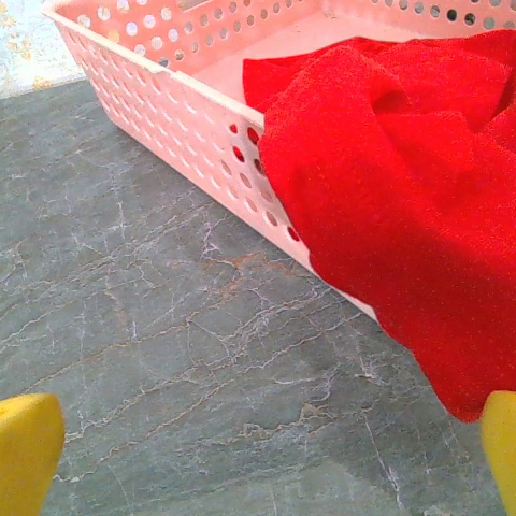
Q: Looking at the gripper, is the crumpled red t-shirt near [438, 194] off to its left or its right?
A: right
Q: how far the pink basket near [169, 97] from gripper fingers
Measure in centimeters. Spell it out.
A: sixteen centimetres
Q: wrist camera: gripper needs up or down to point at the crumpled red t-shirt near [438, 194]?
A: up
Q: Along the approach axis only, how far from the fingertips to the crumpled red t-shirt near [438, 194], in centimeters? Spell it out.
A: two centimetres
